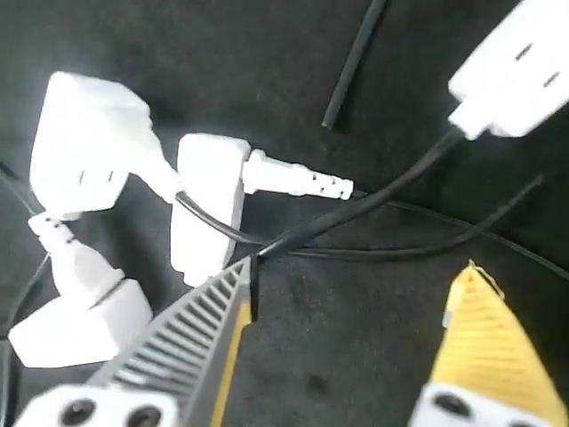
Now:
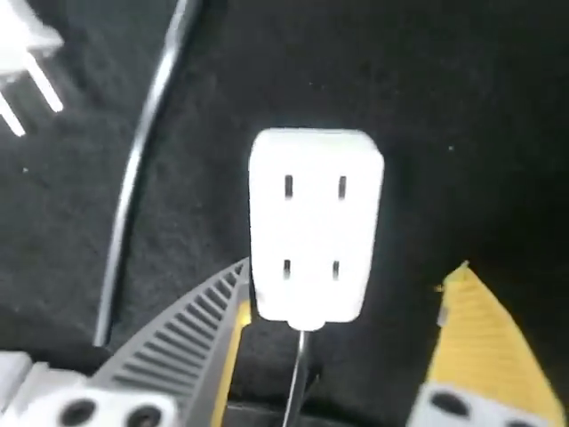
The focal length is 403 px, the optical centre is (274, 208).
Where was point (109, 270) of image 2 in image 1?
[344, 72]
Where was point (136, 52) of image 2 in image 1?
out of view
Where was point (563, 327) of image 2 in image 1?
out of view
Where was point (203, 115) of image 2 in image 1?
out of view
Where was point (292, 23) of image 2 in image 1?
out of view
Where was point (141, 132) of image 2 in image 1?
out of view
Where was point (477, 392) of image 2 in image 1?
on the gripper
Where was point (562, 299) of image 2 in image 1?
out of view
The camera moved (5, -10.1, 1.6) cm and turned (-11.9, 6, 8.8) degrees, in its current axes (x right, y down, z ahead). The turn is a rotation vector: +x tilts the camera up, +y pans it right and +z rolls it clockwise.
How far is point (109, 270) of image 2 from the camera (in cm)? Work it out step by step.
In image 1: (344, 72)
Lens distortion: small
Without the rotation = (344, 72) rotated by (11.9, -6, -8.8) degrees = (276, -35)
Parallax in y = -35 - 270 = -305 px
Pixels from centre = -35 - 208 = -243 px
Depth = (focal length × move down - pixels from centre × move ahead) / parallax = (403 × (-10.1) - (-243) × 1.6) / (-305) = (-4070.3 - (-388.8)) / (-305) = -3681.5 / (-305) = 12.1 cm
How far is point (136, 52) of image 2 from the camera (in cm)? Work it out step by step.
In image 1: out of view, so can't triangulate
Depth ≈ 10.2 cm
